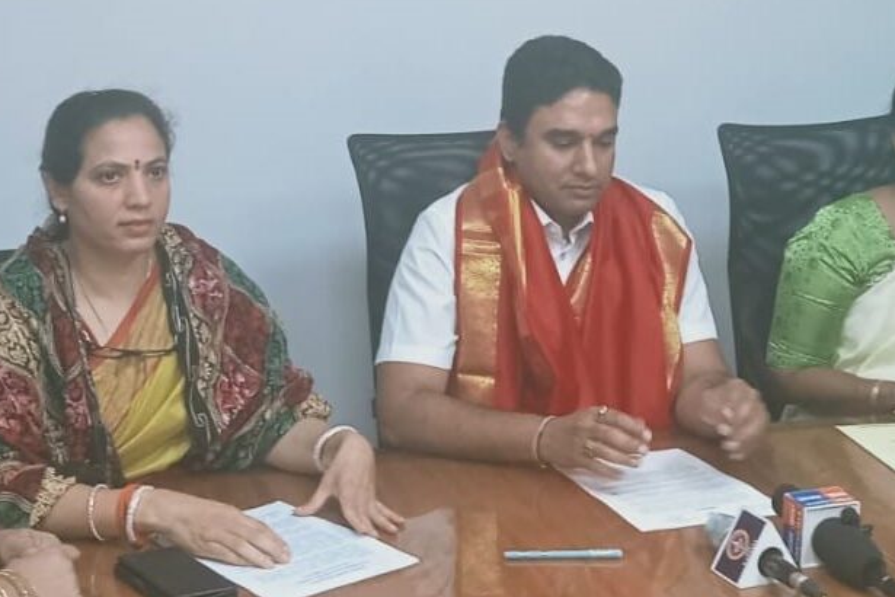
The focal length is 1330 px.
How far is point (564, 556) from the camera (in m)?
1.485
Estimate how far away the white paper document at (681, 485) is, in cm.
168.6
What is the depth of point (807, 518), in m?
1.464
